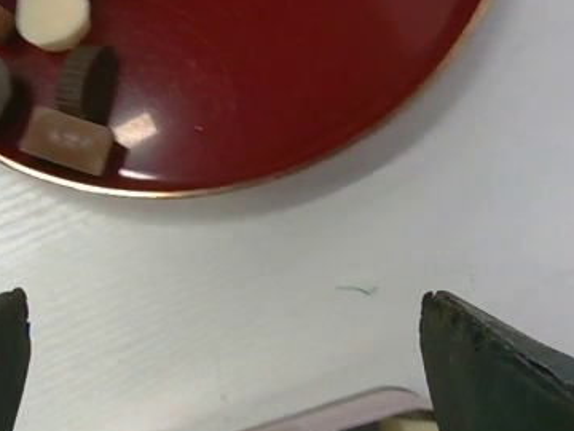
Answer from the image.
(1) The spot at x=3, y=82 — depth in inches? Round it. Just the number.
Solution: 11
(2) How far does the spot at x=391, y=281 lie from the point of view of this shot in inches? Round it. Just the number.
Solution: 12
(3) From the camera, how far is the spot at x=504, y=221 in inches? Round it. Just the number.
Solution: 12
(4) Need depth of the spot at x=174, y=275 from the camera. [inches] Round it. Just the number.
Solution: 12
(5) How far from the camera would you say the spot at x=62, y=276 is in inches? Round it. Just the number.
Solution: 11
(6) Estimate depth: the spot at x=169, y=388. [inches] Round it. Just the number.
Solution: 11
